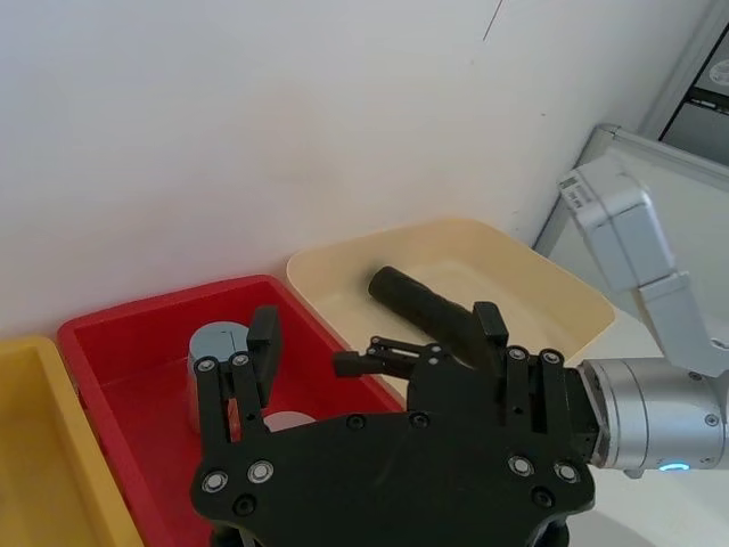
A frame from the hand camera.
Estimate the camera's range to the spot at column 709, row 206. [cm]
72.5 cm.
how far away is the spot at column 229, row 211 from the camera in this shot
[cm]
38.8 cm.
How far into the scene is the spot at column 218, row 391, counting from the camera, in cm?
14.5 cm.
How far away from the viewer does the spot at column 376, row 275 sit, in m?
0.558 m.
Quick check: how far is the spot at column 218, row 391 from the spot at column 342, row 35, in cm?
31.7 cm.
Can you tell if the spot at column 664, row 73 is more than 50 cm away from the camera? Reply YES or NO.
YES.
